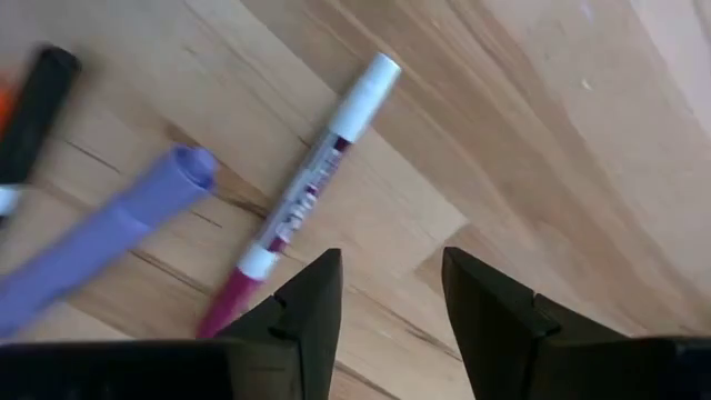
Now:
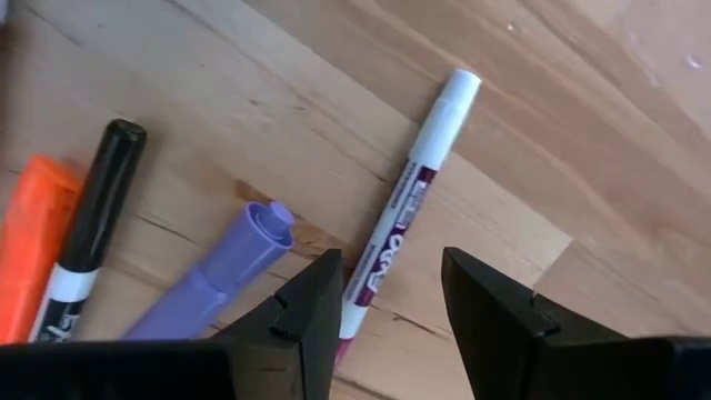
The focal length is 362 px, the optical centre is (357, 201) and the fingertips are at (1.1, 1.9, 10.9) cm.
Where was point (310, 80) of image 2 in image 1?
[245, 39]
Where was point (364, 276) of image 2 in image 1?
[274, 225]
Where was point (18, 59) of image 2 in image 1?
out of view
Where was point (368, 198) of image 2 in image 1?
[287, 157]
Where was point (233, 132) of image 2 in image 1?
[169, 76]
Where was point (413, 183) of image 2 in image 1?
[329, 150]
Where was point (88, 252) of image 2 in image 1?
[10, 165]
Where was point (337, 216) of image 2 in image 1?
[258, 169]
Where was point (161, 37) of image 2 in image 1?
out of view
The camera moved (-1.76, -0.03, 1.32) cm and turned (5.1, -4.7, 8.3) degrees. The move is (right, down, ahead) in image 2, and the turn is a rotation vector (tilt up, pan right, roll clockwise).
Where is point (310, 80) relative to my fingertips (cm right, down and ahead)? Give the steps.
Match in image 1: (245, 39)
Lens distortion: small
With the camera's turn undone = (245, 39) rotated by (-5.1, 4.7, -8.3) degrees = (261, 94)
Parallax in x = 261 - 310 = -49 px
Pixels from centre = 261 - 357 = -96 px
Depth = (focal length * move right - pixels from centre * move ahead) / parallax = (362 * (-1.76) - (-96) * 1.32) / (-49) = (-637.12 - (-126.72)) / (-49) = -510.4 / (-49) = 10.4 cm
Right of the camera = (x - centre x) * depth / focal length = (310 - 357) * 10.4 / 362 = -1.4 cm
Down from the camera = (y - centre y) * depth / focal length = (80 - 201) * 10.4 / 362 = -3.5 cm
From the fingertips = (right, down, depth) - fingertips = (-1.4, -3.5, 10.4) - (1.1, 1.9, 10.9) = (-2.5, -5.4, -0.5) cm
Would the fingertips close on that exact spot? no
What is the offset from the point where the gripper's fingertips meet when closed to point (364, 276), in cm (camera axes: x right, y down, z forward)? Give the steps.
Match in image 1: (274, 225)
Lens distortion: small
With the camera's turn undone = (274, 225) rotated by (-5.1, 4.7, -8.3) degrees = (311, 267)
Parallax in x = 311 - 364 = -53 px
Pixels from centre = 311 - 357 = -46 px
Depth = (focal length * move right - pixels from centre * move ahead) / parallax = (362 * (-1.76) - (-46) * 1.32) / (-53) = (-637.12 - (-60.72)) / (-53) = -576.4 / (-53) = 10.9 cm
Right of the camera = (x - centre x) * depth / focal length = (364 - 357) * 10.9 / 362 = 0.2 cm
Down from the camera = (y - centre y) * depth / focal length = (276 - 201) * 10.9 / 362 = 2.3 cm
From the fingertips = (right, down, depth) - fingertips = (0.2, 2.3, 10.9) - (1.1, 1.9, 10.9) = (-0.9, 0.4, 0.0) cm
Would the fingertips close on that exact spot? yes
